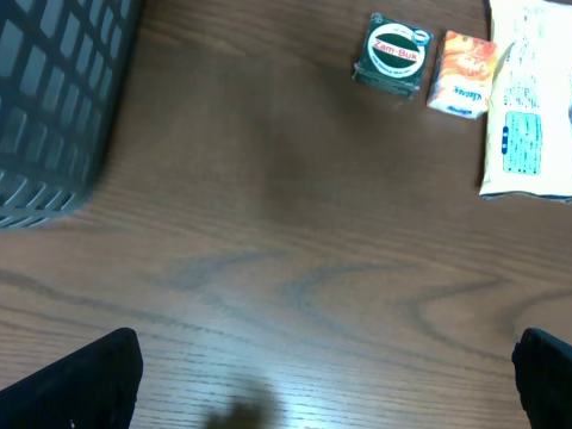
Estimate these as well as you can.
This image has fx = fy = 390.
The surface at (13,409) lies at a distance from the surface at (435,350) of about 343 millimetres.
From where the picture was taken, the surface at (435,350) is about 342 millimetres away.
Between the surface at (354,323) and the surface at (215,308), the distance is 124 millimetres.
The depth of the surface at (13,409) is 67 millimetres.
